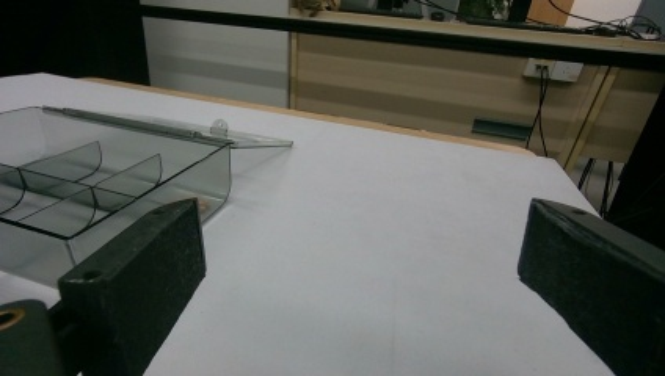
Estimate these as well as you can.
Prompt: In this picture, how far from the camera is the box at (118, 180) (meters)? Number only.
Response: 0.256

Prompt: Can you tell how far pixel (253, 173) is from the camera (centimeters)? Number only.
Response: 29.7

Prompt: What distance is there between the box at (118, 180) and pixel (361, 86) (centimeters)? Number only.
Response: 123.9

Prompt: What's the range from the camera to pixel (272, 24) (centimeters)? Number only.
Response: 115.1

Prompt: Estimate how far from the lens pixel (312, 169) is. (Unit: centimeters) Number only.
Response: 31.1

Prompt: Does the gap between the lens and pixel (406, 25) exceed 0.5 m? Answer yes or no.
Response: Yes

